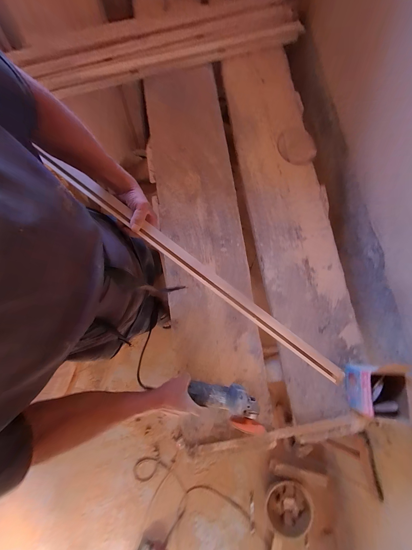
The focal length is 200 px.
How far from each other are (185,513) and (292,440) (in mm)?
792

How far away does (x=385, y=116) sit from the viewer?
67.5cm

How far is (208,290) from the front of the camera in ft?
2.33

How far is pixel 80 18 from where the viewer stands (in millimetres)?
1138

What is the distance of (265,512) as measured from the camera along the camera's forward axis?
1203 millimetres

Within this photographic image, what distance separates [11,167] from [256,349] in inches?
28.50

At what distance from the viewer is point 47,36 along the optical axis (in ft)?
3.85

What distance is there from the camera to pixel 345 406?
0.64 meters

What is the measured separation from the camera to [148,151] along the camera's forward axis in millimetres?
840

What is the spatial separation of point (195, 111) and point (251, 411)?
119.1cm

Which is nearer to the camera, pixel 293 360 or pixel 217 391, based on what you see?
pixel 217 391

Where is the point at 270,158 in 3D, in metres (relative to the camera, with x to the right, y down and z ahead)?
(0.276, -0.496, 0.853)

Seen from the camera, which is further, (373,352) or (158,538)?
(158,538)

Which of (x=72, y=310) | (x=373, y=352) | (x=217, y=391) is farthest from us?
(x=373, y=352)

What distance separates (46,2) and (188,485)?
2.88 meters

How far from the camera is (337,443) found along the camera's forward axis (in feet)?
3.25

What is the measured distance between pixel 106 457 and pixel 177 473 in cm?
46.5

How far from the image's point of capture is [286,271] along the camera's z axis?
0.74 m

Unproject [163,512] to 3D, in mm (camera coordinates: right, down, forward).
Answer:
(-249, 1391, 1107)

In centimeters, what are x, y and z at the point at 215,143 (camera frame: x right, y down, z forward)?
(4.0, -57.3, 87.8)

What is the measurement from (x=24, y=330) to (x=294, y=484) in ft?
5.43

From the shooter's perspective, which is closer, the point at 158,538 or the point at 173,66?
the point at 173,66

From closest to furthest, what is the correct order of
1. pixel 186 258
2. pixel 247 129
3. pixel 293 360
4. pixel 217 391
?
1. pixel 186 258
2. pixel 217 391
3. pixel 293 360
4. pixel 247 129
